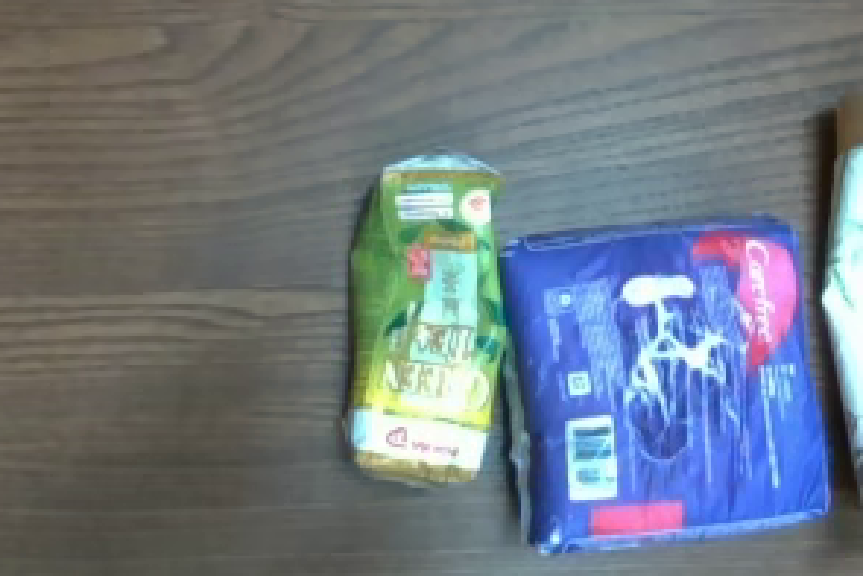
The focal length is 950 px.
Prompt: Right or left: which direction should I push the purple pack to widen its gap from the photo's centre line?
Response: right

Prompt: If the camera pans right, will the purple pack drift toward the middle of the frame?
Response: yes

